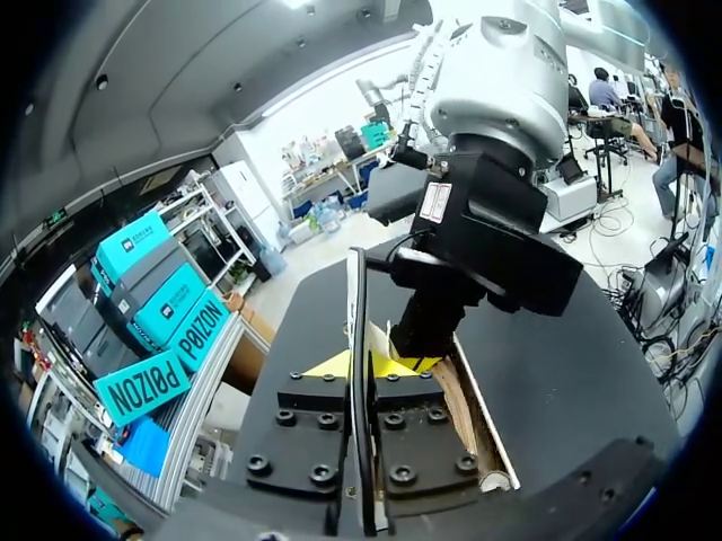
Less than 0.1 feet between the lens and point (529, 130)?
no
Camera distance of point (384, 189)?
roughly 4.1 feet
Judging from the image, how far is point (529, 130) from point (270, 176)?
roughly 17.1 feet
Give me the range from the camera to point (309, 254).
roughly 11.7 feet
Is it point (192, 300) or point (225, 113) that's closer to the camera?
point (192, 300)
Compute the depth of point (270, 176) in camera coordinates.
roughly 14.9 feet
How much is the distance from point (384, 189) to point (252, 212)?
roughly 10.8 feet
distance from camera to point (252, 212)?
roughly 12.5 feet
